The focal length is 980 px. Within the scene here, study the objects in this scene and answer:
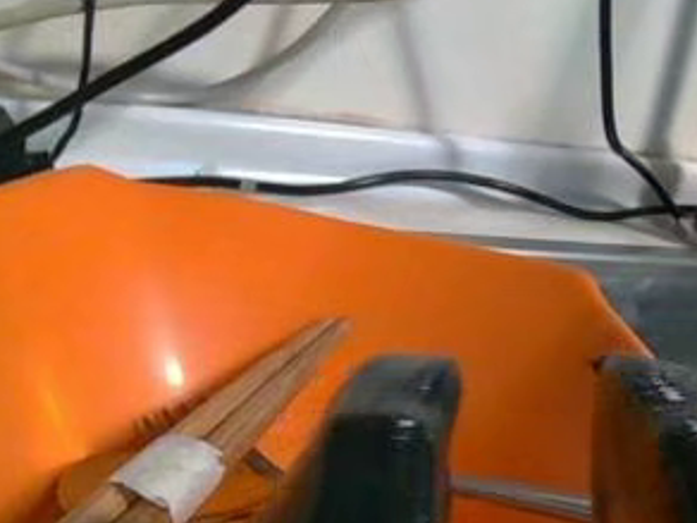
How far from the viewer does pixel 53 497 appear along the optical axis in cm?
22.4

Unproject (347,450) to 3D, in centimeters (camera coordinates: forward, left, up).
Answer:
(7.5, 0.0, -1.5)

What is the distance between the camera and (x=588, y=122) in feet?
1.903

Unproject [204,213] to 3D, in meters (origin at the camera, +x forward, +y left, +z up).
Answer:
(0.291, 0.042, 0.013)

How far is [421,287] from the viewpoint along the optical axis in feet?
0.934

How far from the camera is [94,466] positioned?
234mm

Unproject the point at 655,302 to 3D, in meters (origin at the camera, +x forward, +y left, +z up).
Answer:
(0.515, -0.166, -0.023)

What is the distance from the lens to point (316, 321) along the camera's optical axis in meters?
0.284

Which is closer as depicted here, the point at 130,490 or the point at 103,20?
the point at 130,490

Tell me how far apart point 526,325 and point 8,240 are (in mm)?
137

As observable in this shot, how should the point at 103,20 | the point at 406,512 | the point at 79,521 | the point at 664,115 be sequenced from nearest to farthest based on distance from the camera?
1. the point at 406,512
2. the point at 79,521
3. the point at 103,20
4. the point at 664,115

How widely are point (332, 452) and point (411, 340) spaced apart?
0.203 metres

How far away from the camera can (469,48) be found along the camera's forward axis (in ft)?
1.753

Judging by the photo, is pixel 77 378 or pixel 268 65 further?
pixel 268 65

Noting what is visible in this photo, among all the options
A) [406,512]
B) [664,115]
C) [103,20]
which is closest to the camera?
[406,512]

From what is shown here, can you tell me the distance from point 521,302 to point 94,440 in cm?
11.9

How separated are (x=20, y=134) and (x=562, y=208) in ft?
0.974

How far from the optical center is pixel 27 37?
440 mm

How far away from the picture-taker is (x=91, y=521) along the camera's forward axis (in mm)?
143

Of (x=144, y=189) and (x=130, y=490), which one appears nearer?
(x=130, y=490)

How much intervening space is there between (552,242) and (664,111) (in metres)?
0.148

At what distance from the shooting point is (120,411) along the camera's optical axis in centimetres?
25.4

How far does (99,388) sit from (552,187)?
1.231ft
